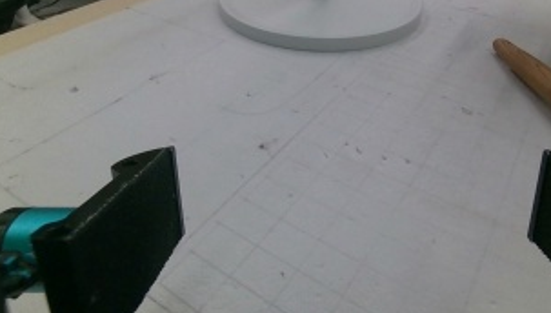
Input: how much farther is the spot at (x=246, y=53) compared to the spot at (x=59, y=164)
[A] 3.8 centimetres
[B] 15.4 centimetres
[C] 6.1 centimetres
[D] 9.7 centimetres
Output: [D]
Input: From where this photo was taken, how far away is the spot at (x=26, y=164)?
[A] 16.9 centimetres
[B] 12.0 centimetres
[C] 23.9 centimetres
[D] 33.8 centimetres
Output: [C]
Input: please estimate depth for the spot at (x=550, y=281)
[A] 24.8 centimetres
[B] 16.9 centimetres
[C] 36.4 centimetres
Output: [B]
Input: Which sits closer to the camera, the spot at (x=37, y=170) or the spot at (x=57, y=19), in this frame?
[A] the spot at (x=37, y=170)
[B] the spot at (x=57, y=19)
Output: [A]
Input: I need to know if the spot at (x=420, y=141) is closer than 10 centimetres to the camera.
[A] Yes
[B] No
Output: [B]
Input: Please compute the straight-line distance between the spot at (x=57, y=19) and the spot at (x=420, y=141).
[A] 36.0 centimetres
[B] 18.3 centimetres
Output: [A]
